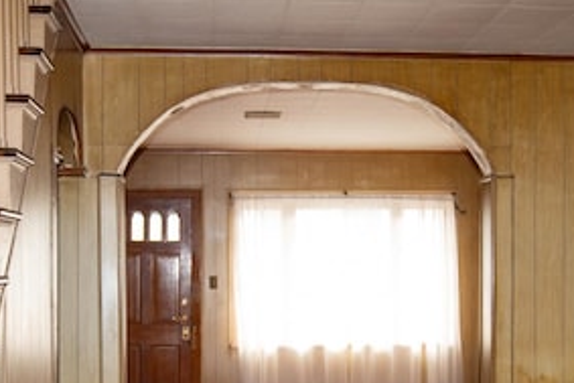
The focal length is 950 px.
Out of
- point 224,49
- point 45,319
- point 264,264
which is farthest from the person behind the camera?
point 264,264

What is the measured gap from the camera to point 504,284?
5132 millimetres

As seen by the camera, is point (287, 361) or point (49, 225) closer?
point (49, 225)

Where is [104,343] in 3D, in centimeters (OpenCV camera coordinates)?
(-98, 81, 502)

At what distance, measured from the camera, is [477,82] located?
5.22 meters

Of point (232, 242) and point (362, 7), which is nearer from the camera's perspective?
point (362, 7)

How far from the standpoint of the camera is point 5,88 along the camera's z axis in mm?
3115

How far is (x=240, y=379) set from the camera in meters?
9.00

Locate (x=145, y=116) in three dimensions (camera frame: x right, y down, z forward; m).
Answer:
(-0.75, -0.39, 5.08)

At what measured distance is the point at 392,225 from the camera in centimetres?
918

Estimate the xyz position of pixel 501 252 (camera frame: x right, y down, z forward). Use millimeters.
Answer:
(1173, 333, 5146)

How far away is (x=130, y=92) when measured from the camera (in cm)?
510

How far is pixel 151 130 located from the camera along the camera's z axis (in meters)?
5.12

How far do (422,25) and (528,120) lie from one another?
1008 mm

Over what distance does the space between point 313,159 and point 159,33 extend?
4632 mm

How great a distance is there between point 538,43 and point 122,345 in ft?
8.87

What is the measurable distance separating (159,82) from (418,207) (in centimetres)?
460

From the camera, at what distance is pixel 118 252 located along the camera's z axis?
5.05 metres

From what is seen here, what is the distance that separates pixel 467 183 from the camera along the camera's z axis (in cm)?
936

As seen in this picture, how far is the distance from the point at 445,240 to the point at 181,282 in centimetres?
258

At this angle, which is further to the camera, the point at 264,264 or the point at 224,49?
the point at 264,264

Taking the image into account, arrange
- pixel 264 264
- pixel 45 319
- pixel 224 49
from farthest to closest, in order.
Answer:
1. pixel 264 264
2. pixel 224 49
3. pixel 45 319

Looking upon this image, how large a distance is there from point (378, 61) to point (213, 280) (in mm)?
4443
